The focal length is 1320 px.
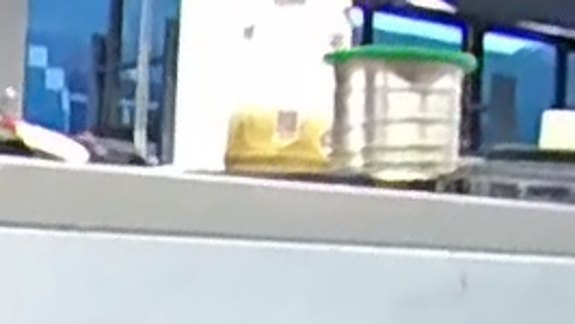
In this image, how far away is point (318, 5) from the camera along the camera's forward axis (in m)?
0.685

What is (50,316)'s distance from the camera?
0.319m

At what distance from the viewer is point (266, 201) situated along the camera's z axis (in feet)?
1.252

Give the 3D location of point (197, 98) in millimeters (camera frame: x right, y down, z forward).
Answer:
(-57, -41, 839)

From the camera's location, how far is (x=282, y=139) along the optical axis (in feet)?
2.234

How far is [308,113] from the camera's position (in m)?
0.675

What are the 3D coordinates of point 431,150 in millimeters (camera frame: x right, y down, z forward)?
(62, -5, 582)

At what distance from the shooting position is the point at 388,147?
22.99 inches

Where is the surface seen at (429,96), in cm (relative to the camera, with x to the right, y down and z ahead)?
(6.2, -2.9, 58.8)

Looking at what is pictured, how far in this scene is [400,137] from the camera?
1.921 ft

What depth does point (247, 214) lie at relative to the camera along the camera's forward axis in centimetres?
38.0

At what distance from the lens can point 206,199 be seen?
37.4 centimetres
